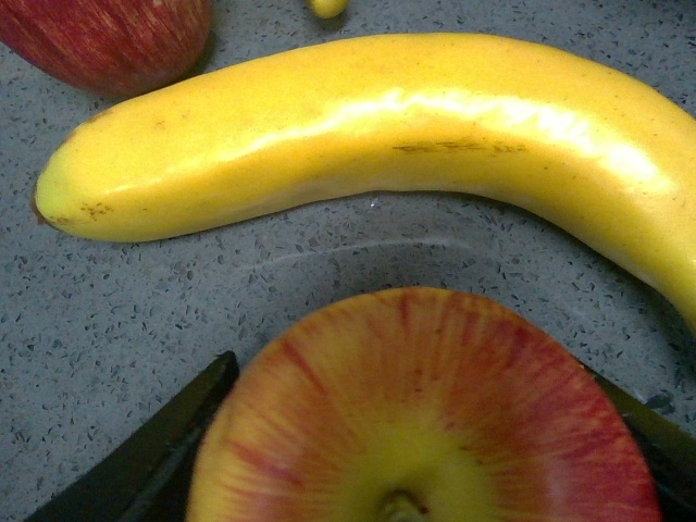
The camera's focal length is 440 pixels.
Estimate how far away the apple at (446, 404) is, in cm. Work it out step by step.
True span ≈ 5.9 cm
Edge pixels: (221, 404), (611, 404)
Apparent span = 611 - 221 = 390 px
Depth = focal length · true span / apparent span = 440 · 5.9 / 390 = 6.7 cm
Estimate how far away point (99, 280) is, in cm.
13.7
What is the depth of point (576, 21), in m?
0.156
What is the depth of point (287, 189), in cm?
11.7
